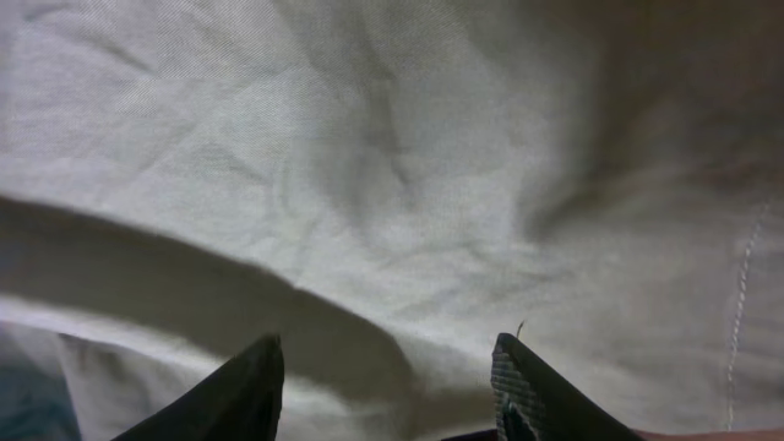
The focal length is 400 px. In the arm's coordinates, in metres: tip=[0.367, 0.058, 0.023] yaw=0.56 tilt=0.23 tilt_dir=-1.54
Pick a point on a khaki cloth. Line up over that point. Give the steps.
Khaki cloth: pixel (366, 159)
Spot straight below the gripper: (402, 265)
Error right in the picture ≈ -0.010 m
Error up in the picture ≈ 0.036 m
Picture right, in the arm's axes = (cos(yaw), sin(yaw)) = (cos(0.56), sin(0.56)) = (0.847, 0.531)
Picture up, in the arm's axes = (-sin(yaw), cos(yaw)) = (-0.531, 0.847)
Move = error right × picture right + error up × picture up = -0.010 × (0.847, 0.531) + 0.036 × (-0.531, 0.847) = (-0.028, 0.025) m
Goal = tip + move = (0.367, 0.058) + (-0.028, 0.025) = (0.339, 0.083) m
Distance to move = √((-0.028)² + 0.025²) = 0.038 m
Lined up before the move (within 0.02 m)? 0.038 ≥ 0.02, so no
